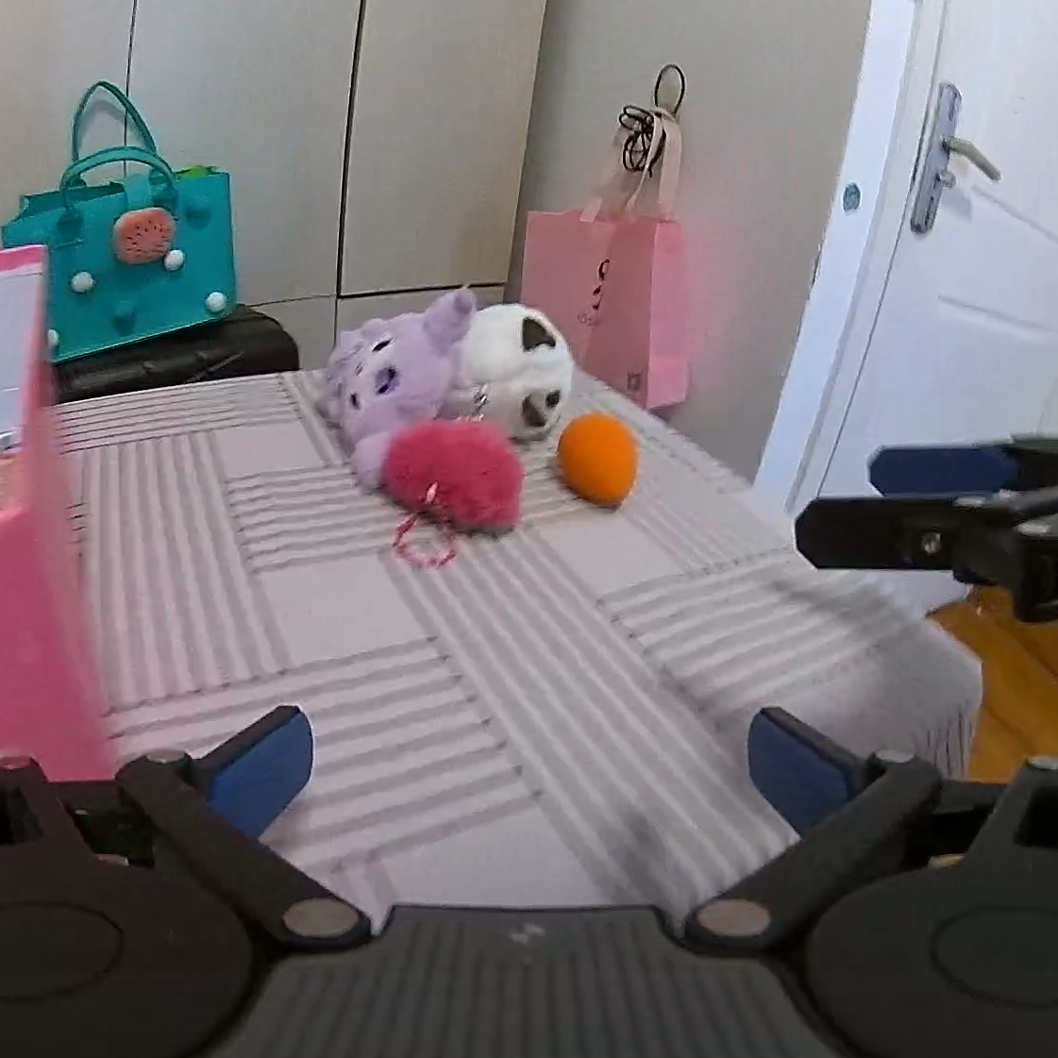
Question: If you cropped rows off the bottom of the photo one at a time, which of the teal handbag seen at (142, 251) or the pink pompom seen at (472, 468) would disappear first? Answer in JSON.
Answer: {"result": "the pink pompom"}

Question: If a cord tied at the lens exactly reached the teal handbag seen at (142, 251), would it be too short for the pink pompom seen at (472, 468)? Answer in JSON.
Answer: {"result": "no"}

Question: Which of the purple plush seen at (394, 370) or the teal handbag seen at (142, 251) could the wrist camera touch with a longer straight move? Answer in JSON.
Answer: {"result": "the teal handbag"}

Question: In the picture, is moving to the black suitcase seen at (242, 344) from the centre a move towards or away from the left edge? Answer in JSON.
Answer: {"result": "towards"}

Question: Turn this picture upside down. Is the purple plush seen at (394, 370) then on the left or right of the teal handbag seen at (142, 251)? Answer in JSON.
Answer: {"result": "left"}

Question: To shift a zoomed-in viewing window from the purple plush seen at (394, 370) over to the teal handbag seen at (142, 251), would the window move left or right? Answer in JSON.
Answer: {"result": "left"}

